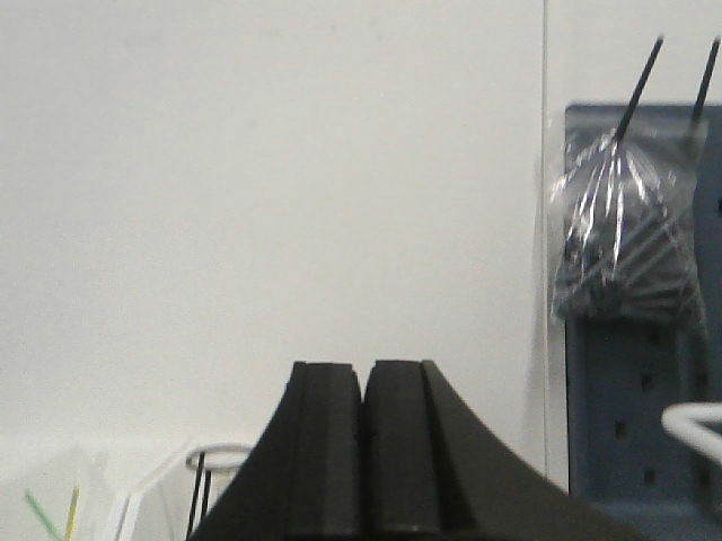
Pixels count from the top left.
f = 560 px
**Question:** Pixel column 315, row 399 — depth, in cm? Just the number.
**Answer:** 9.7

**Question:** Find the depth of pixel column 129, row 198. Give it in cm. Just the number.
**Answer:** 77.3

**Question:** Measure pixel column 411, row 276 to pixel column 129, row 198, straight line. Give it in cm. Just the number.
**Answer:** 40.4

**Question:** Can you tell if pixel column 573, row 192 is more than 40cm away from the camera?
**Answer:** yes

